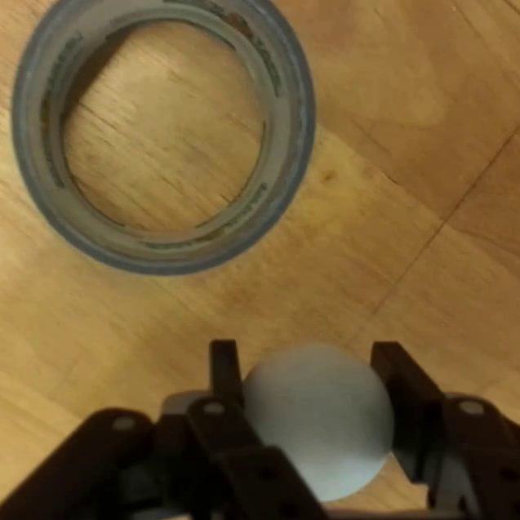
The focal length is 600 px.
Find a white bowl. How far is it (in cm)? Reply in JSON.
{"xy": [319, 424], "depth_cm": 14.1}
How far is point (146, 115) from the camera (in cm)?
22.3
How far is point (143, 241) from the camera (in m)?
0.21
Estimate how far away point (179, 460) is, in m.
0.12
